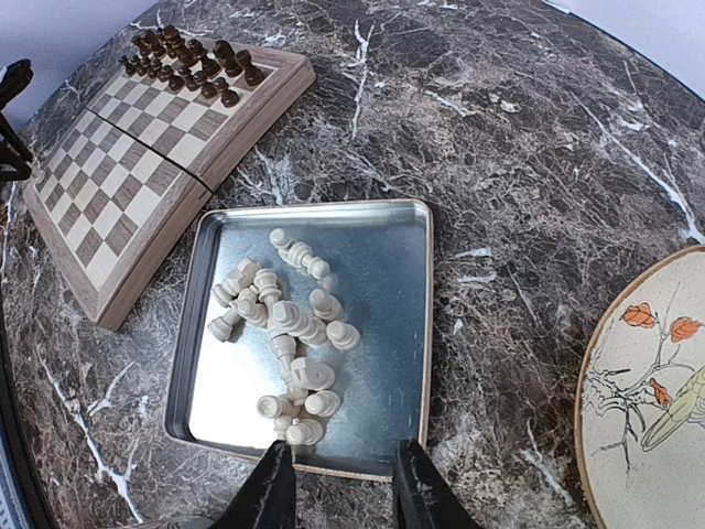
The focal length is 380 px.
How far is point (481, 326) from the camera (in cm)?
20.8
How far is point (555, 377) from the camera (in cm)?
18.7
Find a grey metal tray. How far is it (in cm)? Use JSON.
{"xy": [376, 243], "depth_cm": 24.3}
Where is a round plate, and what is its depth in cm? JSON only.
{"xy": [640, 402], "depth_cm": 15.8}
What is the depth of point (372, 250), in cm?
24.2
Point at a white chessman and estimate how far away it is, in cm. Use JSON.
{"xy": [344, 335], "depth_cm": 21.2}
